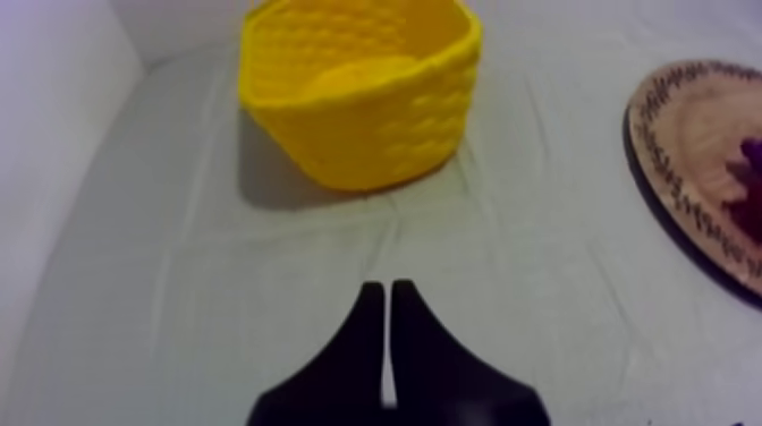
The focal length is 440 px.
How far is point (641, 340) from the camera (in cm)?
24.0
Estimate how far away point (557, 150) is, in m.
0.365
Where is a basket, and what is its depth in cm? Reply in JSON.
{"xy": [384, 104], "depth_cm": 28.5}
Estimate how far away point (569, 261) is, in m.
0.292
